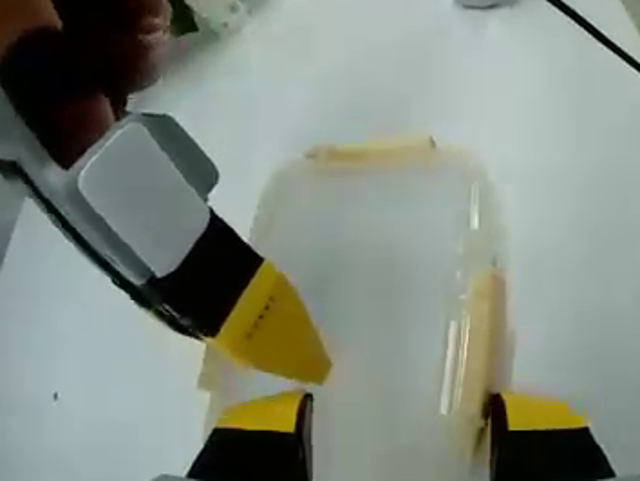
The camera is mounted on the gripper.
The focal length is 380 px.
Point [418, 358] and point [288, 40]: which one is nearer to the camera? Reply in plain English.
Point [418, 358].
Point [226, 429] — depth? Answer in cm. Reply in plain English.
Its depth is about 8.8 centimetres.
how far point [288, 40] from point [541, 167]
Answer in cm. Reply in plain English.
Just about 32.9 centimetres.
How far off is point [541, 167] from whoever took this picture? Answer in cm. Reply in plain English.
Around 19.8 centimetres.
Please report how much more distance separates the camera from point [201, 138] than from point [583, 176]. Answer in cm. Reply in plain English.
Roughly 21.0 centimetres.
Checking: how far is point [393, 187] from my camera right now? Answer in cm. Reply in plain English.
Roughly 24.4 centimetres.
